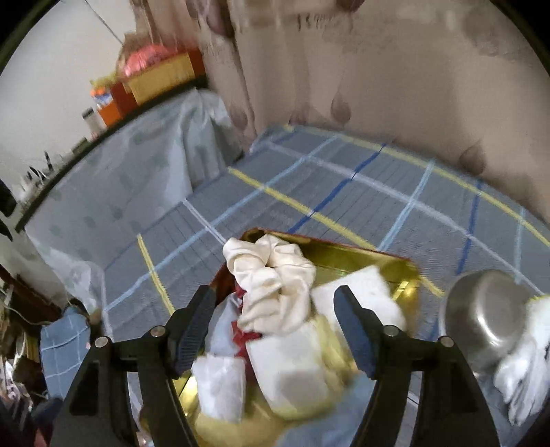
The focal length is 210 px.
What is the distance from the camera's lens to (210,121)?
0.685 m

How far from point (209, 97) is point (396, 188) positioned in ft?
2.363

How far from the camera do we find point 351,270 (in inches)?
7.81

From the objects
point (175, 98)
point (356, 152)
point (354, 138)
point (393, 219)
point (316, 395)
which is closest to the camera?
point (316, 395)

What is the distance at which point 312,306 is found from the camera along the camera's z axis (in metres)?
0.157

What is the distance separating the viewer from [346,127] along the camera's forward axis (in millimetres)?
408

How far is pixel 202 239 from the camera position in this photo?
0.296 metres

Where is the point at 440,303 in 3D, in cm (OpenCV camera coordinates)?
(17.5, 7.3, 16.2)

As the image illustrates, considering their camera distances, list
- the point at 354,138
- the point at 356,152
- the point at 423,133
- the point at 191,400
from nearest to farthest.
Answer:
the point at 191,400 < the point at 423,133 < the point at 356,152 < the point at 354,138

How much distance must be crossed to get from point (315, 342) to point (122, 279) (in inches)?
12.20

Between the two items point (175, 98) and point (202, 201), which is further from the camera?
point (175, 98)

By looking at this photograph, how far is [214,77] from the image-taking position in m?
0.602

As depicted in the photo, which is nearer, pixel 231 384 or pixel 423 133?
pixel 231 384

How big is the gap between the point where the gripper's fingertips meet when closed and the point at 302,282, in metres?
0.042

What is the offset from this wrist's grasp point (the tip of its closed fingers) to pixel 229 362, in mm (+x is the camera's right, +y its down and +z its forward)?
(-36, 66, 15)

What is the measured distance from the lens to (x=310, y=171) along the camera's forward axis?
34.9 cm

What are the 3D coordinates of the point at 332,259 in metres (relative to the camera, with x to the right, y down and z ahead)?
(0.058, 0.025, 0.202)

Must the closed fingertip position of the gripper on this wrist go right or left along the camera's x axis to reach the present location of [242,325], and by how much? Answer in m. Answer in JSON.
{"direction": "left", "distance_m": 0.025}

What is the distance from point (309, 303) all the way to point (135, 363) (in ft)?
0.427

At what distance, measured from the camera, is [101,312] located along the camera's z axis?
0.237 m

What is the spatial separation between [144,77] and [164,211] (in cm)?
51.7

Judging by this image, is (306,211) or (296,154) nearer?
(306,211)

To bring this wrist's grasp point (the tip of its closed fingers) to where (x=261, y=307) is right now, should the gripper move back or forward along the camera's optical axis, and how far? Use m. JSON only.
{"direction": "forward", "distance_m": 0.023}

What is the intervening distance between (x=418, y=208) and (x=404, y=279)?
0.464 feet

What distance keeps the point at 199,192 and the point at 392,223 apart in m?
0.328

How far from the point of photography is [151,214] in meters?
0.715

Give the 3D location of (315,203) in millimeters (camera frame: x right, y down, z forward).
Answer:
(60, -42, 295)
